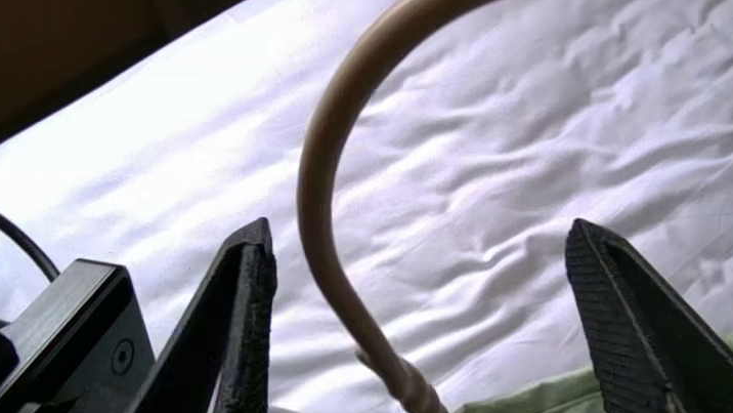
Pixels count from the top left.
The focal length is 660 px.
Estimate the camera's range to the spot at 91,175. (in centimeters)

61.3

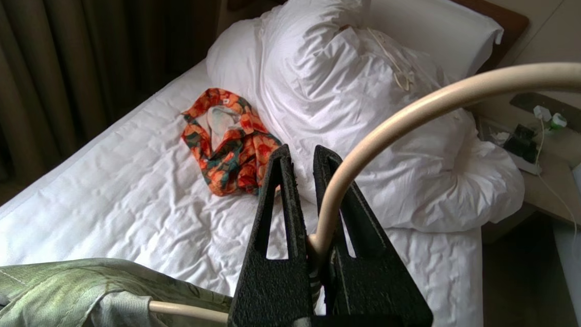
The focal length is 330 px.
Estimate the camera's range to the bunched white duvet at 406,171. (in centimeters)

88.6

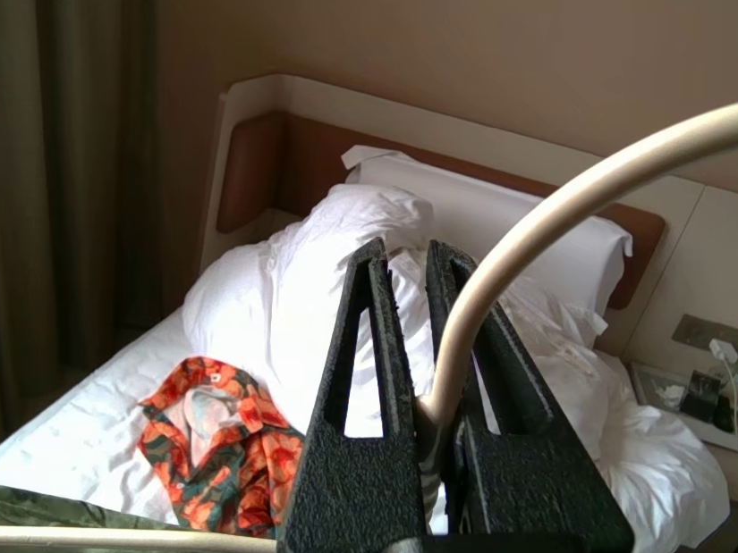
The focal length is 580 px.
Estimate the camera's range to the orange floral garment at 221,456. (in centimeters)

91.9

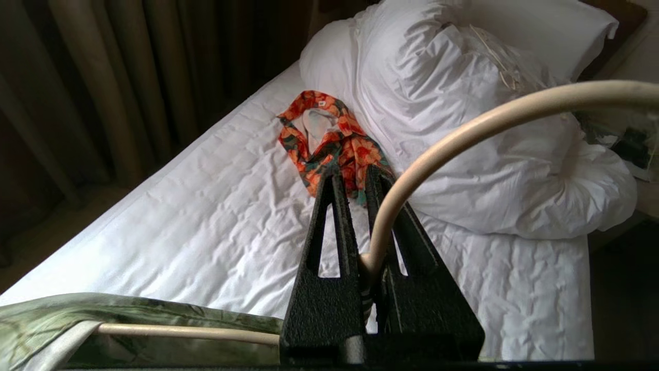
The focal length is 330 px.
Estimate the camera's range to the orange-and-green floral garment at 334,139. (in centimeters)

89.9

